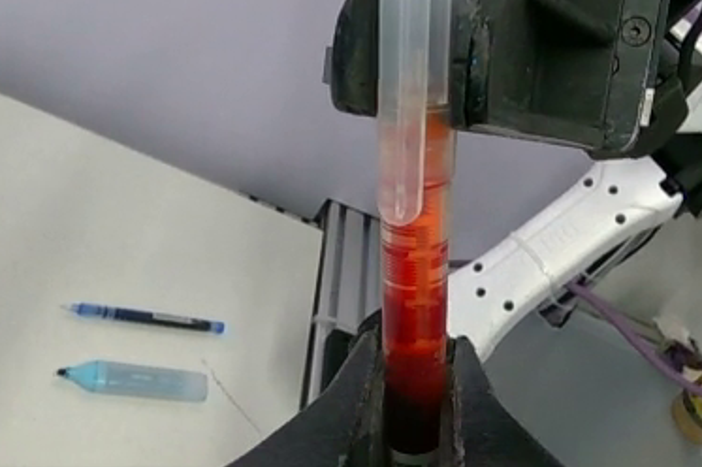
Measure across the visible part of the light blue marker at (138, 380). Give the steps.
Actual size ≈ 10.5 cm
Edges: (57, 371), (208, 389)
Size in pixels = √((208 - 57)² + (389 - 371)²) = 152 px
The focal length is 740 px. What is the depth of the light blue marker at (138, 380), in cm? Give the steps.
Depth = focal length × actual size / size in pixels = 740 × 10.5 / 152 = 51.1 cm
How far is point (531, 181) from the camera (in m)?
0.815
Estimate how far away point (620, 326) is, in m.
0.929
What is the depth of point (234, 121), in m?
0.739
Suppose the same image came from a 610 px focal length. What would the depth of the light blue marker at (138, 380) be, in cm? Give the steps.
Depth = focal length × actual size / size in pixels = 610 × 10.5 / 152 = 42.1 cm
